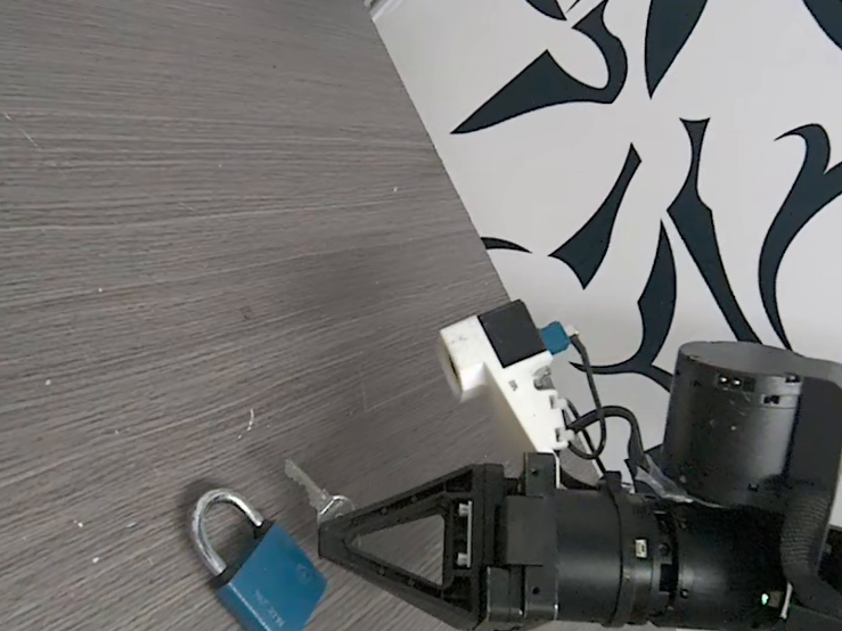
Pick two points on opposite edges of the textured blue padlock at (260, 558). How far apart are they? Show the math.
Real size ≈ 4.3 cm
Endpoints: (218, 595), (288, 535)
Apparent size = √((288 − 218)² + (595 − 535)²) = 92 px
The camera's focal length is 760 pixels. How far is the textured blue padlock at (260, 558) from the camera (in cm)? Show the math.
Distance from the camera = focal length × real size / apparent size = 760 × 4.3 / 92 = 35.5 cm
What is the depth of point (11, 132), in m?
0.355
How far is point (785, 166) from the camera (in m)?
0.575
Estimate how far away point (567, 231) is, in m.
0.679
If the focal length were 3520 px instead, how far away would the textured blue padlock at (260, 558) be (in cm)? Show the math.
Distance from the camera = focal length × real size / apparent size = 3520 × 4.3 / 92 = 164.5 cm
